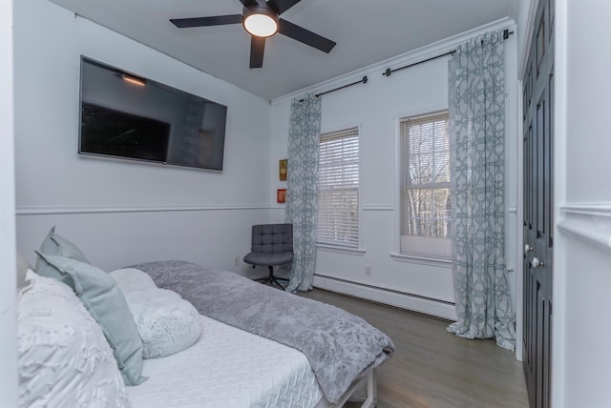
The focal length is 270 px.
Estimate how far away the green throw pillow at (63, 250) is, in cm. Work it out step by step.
Endpoints: (44, 238), (88, 262)
True span ≈ 24.9 cm
Span in pixels = sqrt((88 - 44)^2 + (262 - 238)^2) = 50 px
Depth = focal length * true span / span in pixels = 270 * 24.9 / 50 = 134.5 cm
